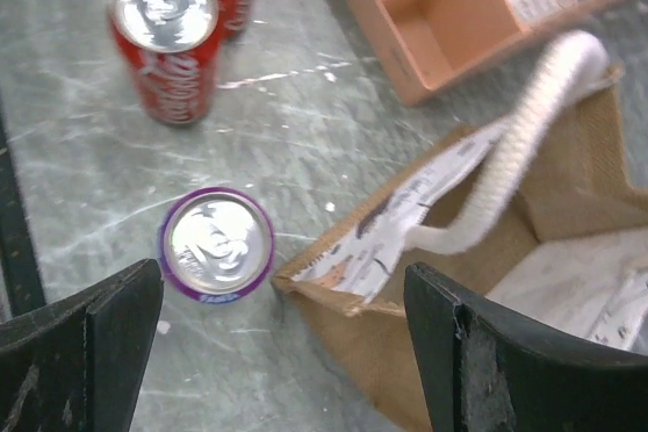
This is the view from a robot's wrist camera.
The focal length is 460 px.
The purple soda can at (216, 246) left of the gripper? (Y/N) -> Y.
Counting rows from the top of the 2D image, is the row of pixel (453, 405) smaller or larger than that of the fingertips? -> Larger.
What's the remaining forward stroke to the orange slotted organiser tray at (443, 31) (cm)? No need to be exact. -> About 30 cm.
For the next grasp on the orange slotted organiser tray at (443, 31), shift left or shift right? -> Right.
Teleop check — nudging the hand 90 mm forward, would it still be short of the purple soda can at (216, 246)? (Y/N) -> N.
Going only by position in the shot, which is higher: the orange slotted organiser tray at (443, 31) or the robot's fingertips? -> The orange slotted organiser tray at (443, 31).
